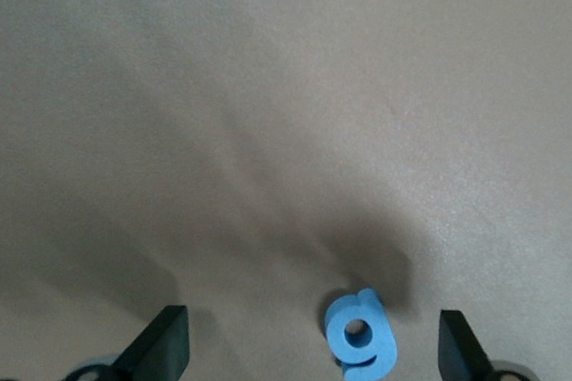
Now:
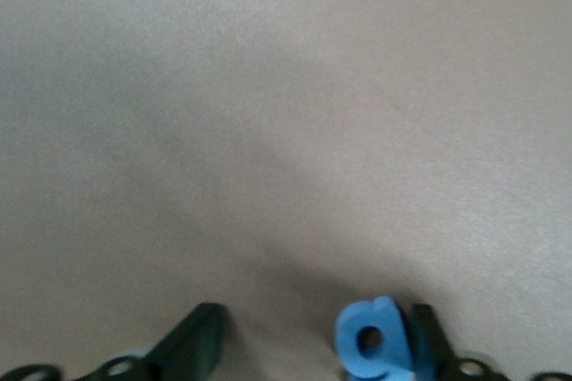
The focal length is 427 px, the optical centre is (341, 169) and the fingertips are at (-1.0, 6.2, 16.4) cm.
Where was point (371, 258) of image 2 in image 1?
[351, 247]
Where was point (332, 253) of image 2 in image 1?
[313, 239]
